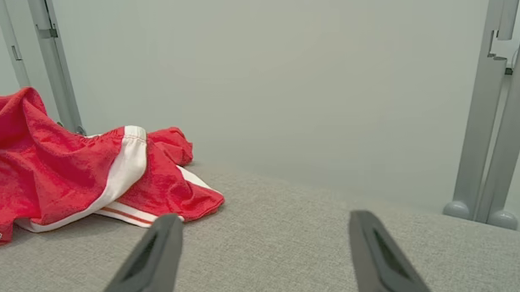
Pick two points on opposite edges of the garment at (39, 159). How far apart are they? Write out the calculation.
True span ≈ 14.2 cm
Opposite edges: (27, 88), (52, 229)
Apparent span = √((52 - 27)² + (229 - 88)²) = 143 px
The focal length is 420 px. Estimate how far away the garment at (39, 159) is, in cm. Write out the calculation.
Depth = focal length × true span / apparent span = 420 × 14.2 / 143 = 41.7 cm
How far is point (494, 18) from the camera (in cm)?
55.3
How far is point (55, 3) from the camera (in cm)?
102.2
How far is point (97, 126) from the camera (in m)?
1.124
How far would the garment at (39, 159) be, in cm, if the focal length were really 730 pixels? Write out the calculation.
Depth = focal length × true span / apparent span = 730 × 14.2 / 143 = 72.5 cm
